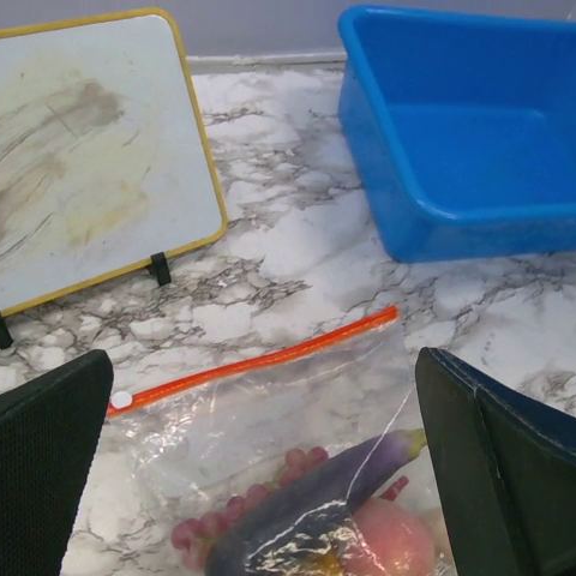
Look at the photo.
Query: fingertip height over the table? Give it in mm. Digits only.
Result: 318
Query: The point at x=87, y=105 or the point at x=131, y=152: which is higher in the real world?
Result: point at x=87, y=105
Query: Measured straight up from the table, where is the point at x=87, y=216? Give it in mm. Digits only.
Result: 66
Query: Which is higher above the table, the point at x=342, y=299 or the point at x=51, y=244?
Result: point at x=51, y=244
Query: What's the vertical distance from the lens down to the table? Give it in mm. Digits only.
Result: 455
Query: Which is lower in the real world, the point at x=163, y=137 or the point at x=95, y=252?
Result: point at x=95, y=252
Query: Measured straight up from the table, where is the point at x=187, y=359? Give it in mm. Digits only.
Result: 0
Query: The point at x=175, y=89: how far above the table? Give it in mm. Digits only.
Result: 125
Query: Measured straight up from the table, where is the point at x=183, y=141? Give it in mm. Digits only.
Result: 94
